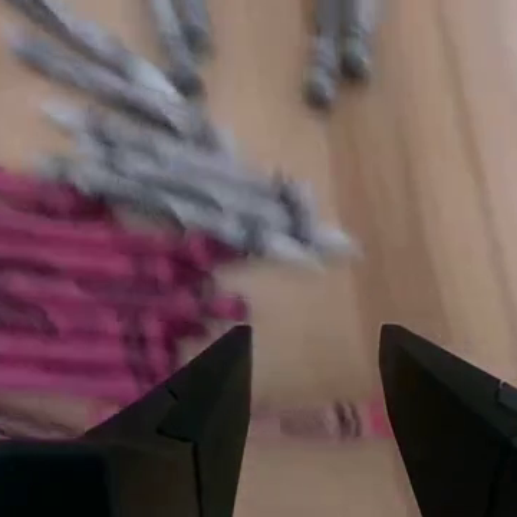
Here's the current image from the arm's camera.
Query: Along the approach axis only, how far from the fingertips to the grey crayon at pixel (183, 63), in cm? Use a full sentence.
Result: Along the tool axis, the grey crayon at pixel (183, 63) sits beyond the tool tip by 7.0 cm.
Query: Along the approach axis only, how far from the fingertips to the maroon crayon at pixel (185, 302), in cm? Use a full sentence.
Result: Along the tool axis, the maroon crayon at pixel (185, 302) sits beyond the tool tip by 2.8 cm.
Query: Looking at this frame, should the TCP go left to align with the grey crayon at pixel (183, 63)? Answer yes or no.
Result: yes
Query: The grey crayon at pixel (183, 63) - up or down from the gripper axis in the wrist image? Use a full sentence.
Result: For pointing at the grey crayon at pixel (183, 63), the required shift in the wrist image is up.
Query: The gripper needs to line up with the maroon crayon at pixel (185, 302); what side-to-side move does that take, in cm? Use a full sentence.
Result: The TCP must translate sideways to align with the maroon crayon at pixel (185, 302), by 3.7 cm left.
